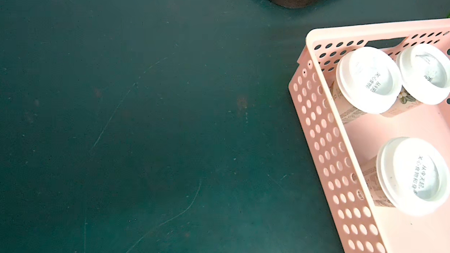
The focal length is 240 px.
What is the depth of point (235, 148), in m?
0.280
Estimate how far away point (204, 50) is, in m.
0.313
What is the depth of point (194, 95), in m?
0.290
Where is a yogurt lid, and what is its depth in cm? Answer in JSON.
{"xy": [428, 71], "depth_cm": 28.4}
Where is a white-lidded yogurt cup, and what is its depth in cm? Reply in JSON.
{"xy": [406, 173], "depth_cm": 23.4}
